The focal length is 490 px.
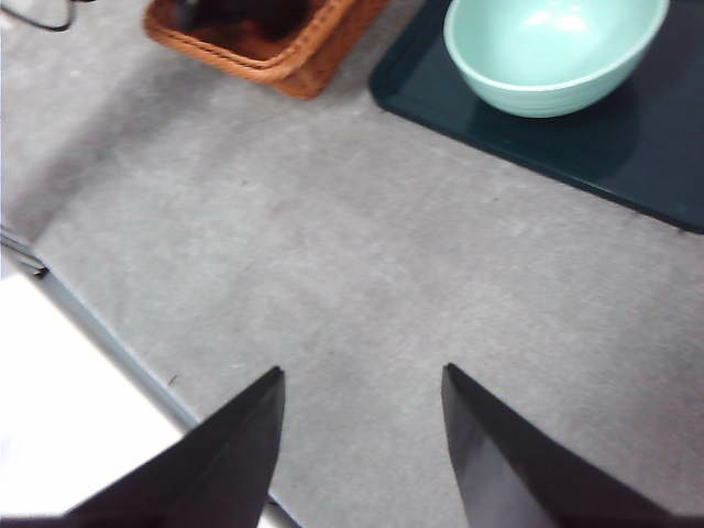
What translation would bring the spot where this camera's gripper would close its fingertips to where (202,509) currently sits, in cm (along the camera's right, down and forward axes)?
(-2.5, 0.8, -4.8)

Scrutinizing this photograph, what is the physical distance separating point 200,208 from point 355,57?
17.7cm

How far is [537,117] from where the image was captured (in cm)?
30.1

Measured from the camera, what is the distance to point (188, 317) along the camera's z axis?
0.361m

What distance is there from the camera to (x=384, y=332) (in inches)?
12.08

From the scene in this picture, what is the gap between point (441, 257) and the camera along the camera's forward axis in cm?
31.4

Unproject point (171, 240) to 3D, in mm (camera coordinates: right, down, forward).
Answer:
(-151, -18, 397)

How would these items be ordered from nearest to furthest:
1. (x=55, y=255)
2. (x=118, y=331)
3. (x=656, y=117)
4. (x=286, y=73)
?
(x=656, y=117), (x=286, y=73), (x=118, y=331), (x=55, y=255)

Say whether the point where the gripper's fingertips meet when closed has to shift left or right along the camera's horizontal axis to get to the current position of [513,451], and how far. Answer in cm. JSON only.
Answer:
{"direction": "right", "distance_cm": 2.4}

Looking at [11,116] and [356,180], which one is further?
[11,116]

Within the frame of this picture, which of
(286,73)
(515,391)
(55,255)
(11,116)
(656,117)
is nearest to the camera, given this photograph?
(515,391)

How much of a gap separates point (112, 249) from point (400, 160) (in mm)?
250

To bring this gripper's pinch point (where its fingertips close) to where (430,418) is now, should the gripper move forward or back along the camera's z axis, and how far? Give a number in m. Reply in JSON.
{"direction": "forward", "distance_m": 0.155}

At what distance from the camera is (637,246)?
0.916ft

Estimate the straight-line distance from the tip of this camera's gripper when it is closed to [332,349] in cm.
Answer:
19.3

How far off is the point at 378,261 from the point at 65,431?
0.255 metres

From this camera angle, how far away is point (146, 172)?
1.438 ft

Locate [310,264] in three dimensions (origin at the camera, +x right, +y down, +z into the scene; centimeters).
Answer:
(-3.5, 0.1, 34.4)

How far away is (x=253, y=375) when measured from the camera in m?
0.325

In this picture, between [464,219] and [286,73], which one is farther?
[286,73]

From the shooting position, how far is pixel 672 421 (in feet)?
0.792

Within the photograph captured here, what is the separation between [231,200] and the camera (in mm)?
393

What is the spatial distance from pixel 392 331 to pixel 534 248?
9.9cm

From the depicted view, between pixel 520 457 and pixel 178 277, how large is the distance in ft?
1.122

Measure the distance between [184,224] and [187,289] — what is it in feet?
0.194

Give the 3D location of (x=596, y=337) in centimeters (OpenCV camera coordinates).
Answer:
(12.7, 4.0, 26.8)
